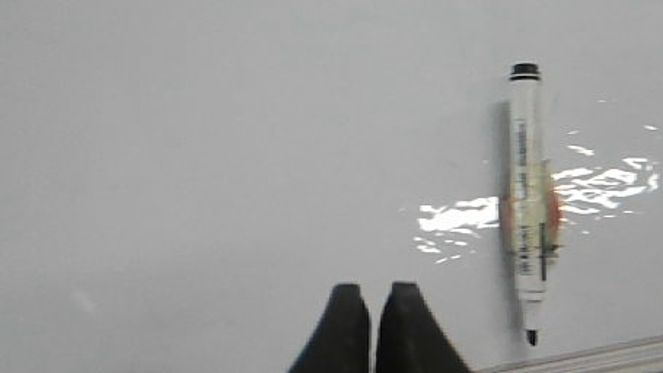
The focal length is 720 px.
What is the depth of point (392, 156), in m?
0.373
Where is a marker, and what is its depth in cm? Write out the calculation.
Pixel: (526, 166)
Edges: (530, 63), (530, 344)
Span in pixels = 344 - 63 = 281 px
Actual span ≈ 13.6 cm
Depth = focal length * actual span / span in pixels = 720 * 13.6 / 281 = 34.8 cm
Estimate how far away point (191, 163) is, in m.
0.373
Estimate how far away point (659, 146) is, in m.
0.375
